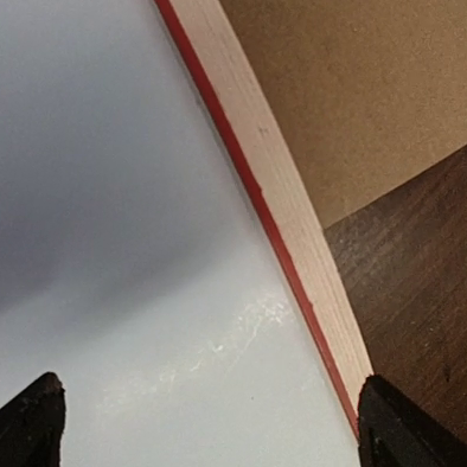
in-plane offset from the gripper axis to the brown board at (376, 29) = Right 74 mm; up 89 mm
